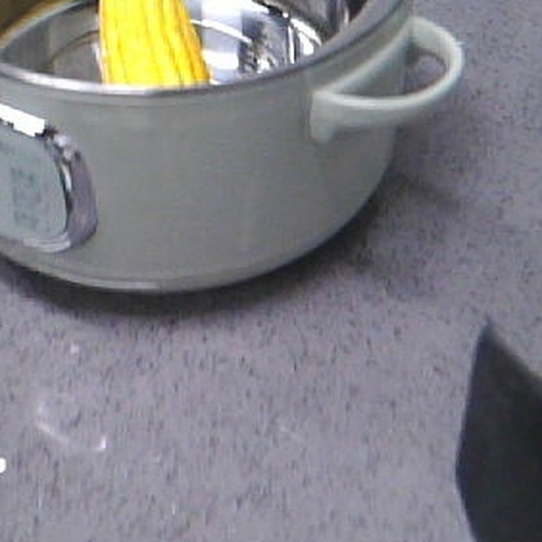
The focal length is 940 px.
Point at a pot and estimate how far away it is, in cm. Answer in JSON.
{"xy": [108, 187], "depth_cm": 37.6}
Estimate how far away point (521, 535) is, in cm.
9.8
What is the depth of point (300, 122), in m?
0.373
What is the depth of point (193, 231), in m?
0.395
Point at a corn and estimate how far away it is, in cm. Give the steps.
Position in the image: (150, 47)
Opposite edges: (100, 16), (187, 16)
Apparent span = 187 - 100 = 87 px
Real span ~ 4.4 cm
Distance from the camera = focal length * real span / apparent span = 940 * 4.4 / 87 = 47.5 cm
